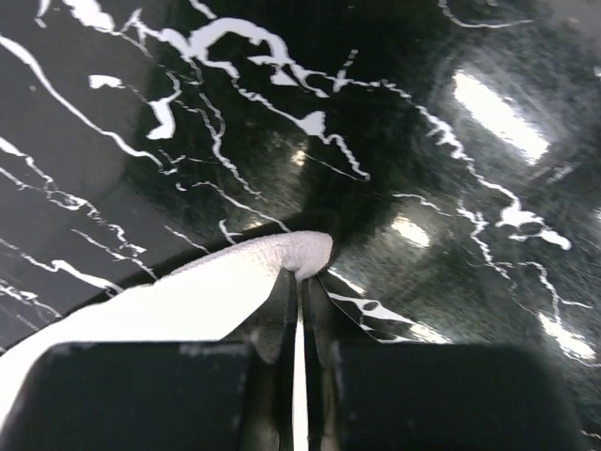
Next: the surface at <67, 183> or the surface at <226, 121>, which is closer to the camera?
the surface at <226, 121>
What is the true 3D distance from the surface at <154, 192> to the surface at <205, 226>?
~2.3 centimetres
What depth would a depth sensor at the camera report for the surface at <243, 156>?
~12.2 centimetres
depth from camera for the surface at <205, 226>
~14.5 centimetres
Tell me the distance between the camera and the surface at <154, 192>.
~13.9 centimetres
